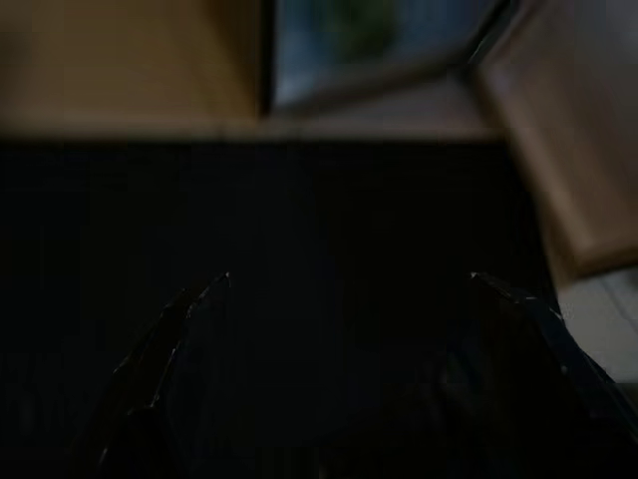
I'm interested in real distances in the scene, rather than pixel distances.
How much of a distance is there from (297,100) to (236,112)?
0.131 m

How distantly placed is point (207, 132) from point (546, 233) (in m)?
0.745

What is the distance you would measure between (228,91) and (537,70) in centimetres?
64.5

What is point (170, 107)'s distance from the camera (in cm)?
81.3

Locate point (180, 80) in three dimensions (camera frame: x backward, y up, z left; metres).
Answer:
(-0.839, 0.335, 0.301)

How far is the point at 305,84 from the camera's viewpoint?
800mm

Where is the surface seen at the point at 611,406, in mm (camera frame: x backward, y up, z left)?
(-64, -28, -47)

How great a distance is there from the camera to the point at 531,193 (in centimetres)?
85.9

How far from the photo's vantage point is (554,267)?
0.823 meters

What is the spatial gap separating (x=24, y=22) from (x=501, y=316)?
44.29 inches

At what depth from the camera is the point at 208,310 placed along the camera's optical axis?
91 mm

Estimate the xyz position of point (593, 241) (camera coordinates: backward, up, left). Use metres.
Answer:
(-0.766, -0.010, -0.534)

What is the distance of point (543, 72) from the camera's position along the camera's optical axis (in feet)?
2.602

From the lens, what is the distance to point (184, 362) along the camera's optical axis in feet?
0.248

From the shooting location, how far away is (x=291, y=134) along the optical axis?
2.721 feet

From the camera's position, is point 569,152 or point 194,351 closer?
point 194,351

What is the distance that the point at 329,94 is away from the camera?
2.869 ft

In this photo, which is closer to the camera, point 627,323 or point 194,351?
point 194,351

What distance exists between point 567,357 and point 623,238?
824mm

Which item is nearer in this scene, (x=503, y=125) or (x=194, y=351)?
(x=194, y=351)

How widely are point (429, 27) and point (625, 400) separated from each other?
89.5 cm
